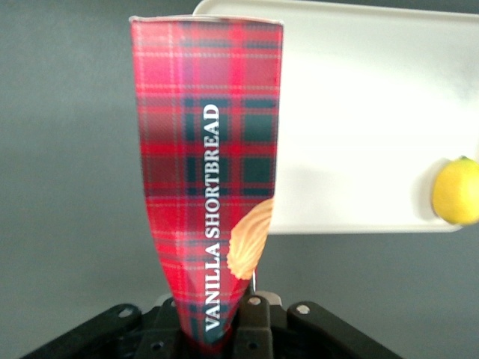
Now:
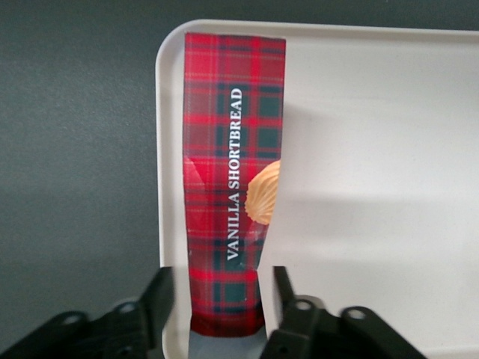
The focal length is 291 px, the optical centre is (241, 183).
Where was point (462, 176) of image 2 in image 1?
[388, 110]
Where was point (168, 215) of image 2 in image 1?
hidden
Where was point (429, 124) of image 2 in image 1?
[369, 73]
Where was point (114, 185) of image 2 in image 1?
hidden
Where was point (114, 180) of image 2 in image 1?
hidden
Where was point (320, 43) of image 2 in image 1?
[298, 11]
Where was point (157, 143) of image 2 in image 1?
hidden
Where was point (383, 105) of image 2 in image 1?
[338, 58]
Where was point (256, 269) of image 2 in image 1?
moved
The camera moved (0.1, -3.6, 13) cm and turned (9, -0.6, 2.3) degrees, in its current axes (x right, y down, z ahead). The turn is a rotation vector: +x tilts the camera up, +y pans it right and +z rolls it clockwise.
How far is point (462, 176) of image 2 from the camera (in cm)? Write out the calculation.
Match in image 1: (388, 110)
Lens distortion: small
Corrected for the turn = (388, 110) rotated by (-9, 0.6, -2.3) degrees = (386, 151)
Shift in x = 386 - 462 = -76 px
Pixels from centre = 386 - 241 = 145 px
Depth = (focal length × move right - pixels from centre × move ahead) / shift = (291 × 0.1 - 145 × 13) / (-76) = (29.1 - 1885) / (-76) = -1855.9 / (-76) = 24.4 cm
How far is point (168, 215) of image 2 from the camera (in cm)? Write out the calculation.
Match in image 1: hidden, so can't triangulate
Estimated depth ≈ 21.8 cm
